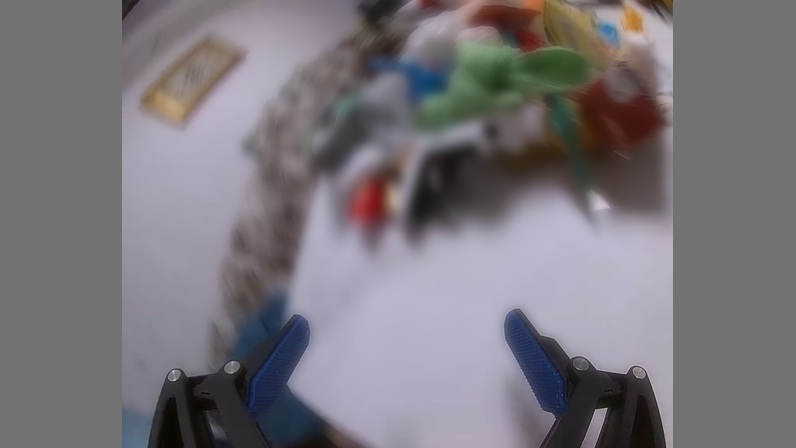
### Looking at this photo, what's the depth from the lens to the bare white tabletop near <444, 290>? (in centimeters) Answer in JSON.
{"estimate_cm": 19.2}

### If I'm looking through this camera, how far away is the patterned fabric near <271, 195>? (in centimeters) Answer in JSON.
{"estimate_cm": 134.4}

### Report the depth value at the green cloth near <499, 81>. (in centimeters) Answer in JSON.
{"estimate_cm": 14.4}

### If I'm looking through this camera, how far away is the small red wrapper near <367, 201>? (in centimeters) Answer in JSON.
{"estimate_cm": 26.0}

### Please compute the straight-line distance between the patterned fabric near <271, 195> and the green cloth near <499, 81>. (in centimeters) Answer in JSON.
{"estimate_cm": 147.3}

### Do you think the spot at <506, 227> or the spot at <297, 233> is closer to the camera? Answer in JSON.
{"estimate": "spot at <506, 227>"}

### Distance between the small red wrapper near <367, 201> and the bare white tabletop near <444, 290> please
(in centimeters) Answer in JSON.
{"estimate_cm": 12.6}

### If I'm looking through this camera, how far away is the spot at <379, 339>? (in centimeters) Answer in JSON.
{"estimate_cm": 21.8}

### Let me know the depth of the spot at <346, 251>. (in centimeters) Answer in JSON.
{"estimate_cm": 32.3}

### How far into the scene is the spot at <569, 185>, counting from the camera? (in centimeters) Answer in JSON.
{"estimate_cm": 14.8}

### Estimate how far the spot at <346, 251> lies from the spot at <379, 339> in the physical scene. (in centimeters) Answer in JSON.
{"estimate_cm": 14.0}

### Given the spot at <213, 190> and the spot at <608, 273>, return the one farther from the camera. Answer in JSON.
{"estimate": "spot at <213, 190>"}

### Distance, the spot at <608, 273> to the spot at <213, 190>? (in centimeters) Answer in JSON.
{"estimate_cm": 180.8}

